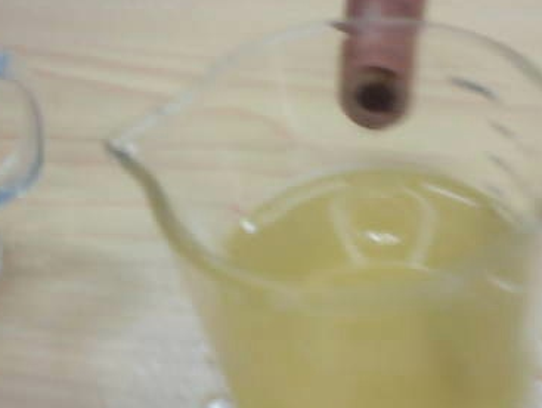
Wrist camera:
please estimate depth for the slip spilling pineapple juice at [364, 346]
Roughly is fine. -> approximately 5 inches
Figure out whether point [34, 355] or point [535, 45] is nearer the camera. -> point [34, 355]
how far is point [74, 92] from the slip spilling pineapple juice at [364, 346] in real life
Roughly is fine. -> approximately 5 inches
Is it point [482, 373] or point [74, 92] that's closer to the camera? -> point [482, 373]
